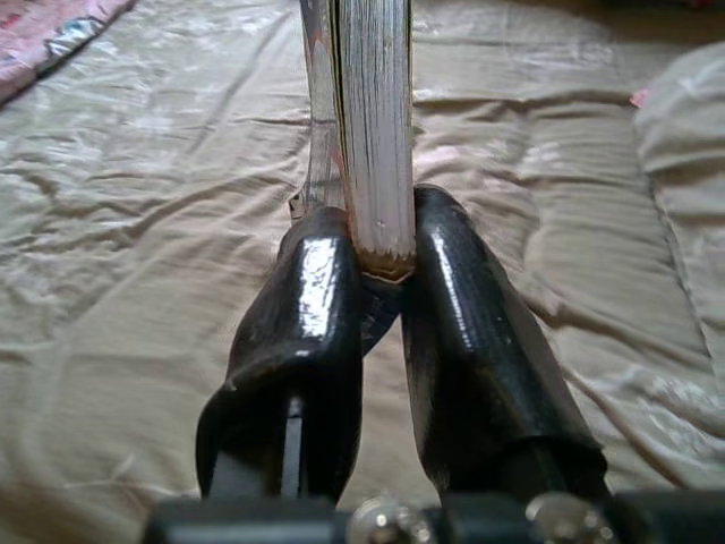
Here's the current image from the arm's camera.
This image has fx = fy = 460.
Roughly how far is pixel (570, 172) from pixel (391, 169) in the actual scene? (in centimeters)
Roughly 54.1 cm.
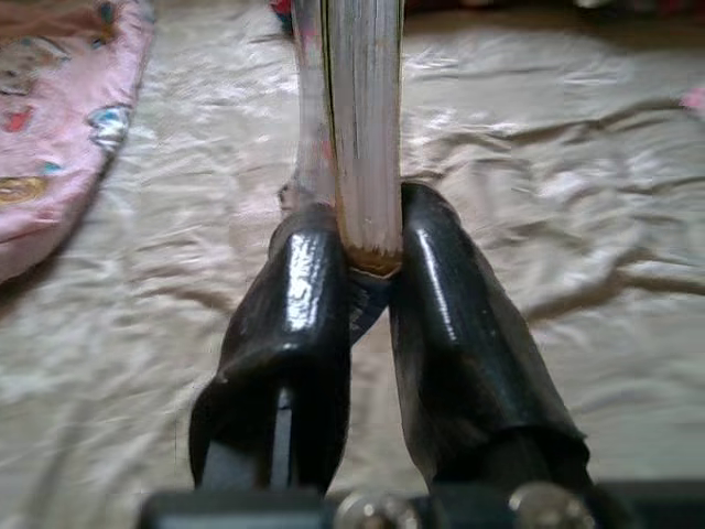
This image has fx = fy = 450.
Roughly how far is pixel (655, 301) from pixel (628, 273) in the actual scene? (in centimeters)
Roughly 4.1 cm.
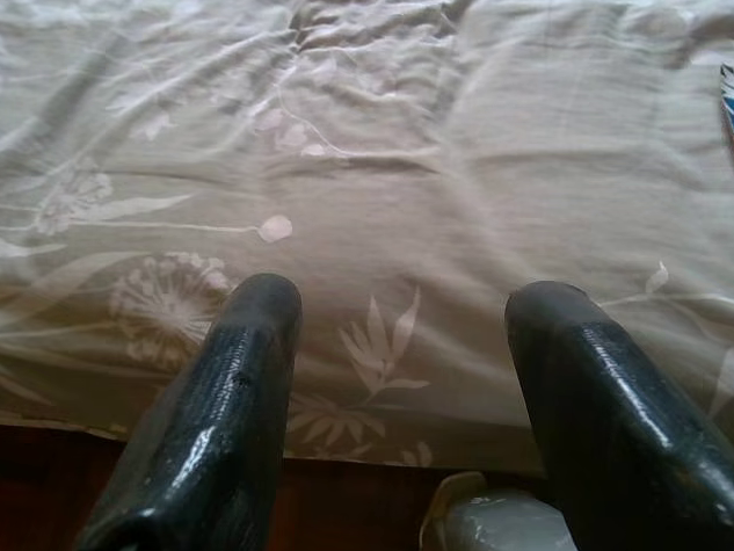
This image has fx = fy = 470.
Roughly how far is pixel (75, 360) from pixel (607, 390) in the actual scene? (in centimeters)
Roughly 33.8 cm.
